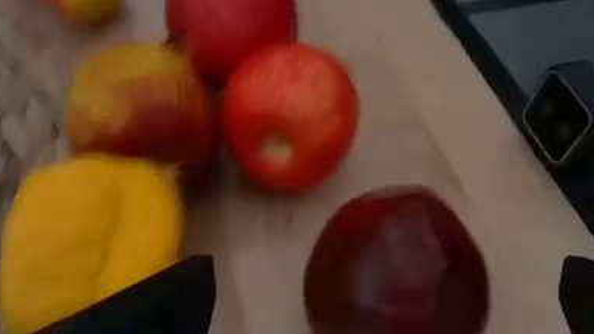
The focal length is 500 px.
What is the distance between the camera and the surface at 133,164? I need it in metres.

Depth: 0.224 m.

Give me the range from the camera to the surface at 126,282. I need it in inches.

About 7.8 in from the camera.

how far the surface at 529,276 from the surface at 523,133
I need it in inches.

I get 3.9 in.

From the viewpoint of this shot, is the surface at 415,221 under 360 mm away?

yes

